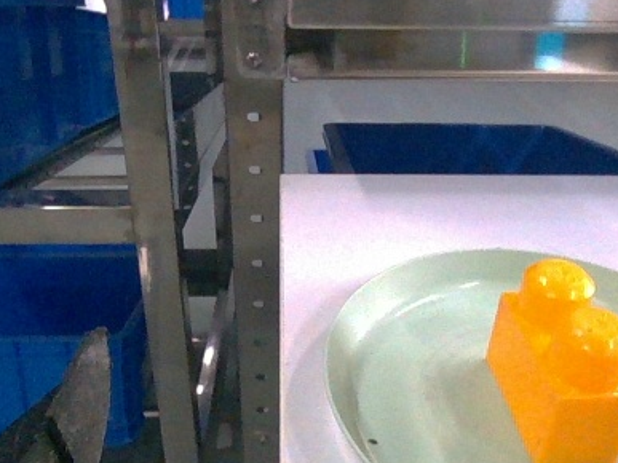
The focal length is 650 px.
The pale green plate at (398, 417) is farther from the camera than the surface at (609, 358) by 4.4 centimeters.
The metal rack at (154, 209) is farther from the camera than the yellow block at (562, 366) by 36.3 centimeters.
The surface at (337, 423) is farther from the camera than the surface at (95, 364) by 14.0 centimeters.
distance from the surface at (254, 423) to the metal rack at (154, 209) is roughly 30.2 centimeters
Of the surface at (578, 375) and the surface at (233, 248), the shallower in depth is the surface at (578, 375).
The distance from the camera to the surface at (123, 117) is 54.1 centimeters.
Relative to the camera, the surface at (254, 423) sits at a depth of 74.3 centimeters.
